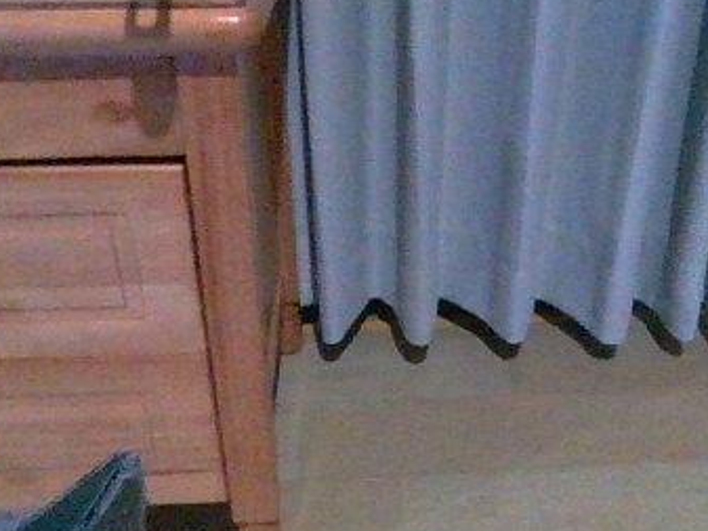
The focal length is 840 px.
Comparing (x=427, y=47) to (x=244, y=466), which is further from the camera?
(x=427, y=47)

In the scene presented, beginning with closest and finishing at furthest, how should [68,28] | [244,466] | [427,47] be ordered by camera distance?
1. [68,28]
2. [244,466]
3. [427,47]

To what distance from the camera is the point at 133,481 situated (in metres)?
0.100

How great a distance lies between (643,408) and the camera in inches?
39.74

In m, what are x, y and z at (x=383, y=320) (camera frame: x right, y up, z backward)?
(0.044, -0.079, -1.204)

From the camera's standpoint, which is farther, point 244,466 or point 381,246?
point 381,246

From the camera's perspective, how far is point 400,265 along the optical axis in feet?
3.212

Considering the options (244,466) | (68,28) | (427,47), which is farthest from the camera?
(427,47)

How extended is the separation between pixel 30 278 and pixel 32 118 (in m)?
0.111

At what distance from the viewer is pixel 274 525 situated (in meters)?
0.693

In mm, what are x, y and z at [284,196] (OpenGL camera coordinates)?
(-75, 76, -934)

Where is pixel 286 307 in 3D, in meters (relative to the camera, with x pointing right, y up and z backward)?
(-0.081, -0.052, -1.041)

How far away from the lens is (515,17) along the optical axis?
0.857 m

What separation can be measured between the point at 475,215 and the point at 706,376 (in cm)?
38.9

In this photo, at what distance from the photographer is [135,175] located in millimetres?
551

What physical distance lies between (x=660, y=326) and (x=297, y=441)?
549 mm

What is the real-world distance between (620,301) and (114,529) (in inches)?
37.87

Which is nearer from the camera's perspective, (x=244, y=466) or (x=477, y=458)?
(x=244, y=466)

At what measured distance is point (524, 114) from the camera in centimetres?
88.3

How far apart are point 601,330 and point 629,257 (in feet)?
0.352

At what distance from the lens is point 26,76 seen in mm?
524

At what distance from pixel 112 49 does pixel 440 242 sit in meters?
0.556

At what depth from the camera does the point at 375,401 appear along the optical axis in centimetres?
104.3
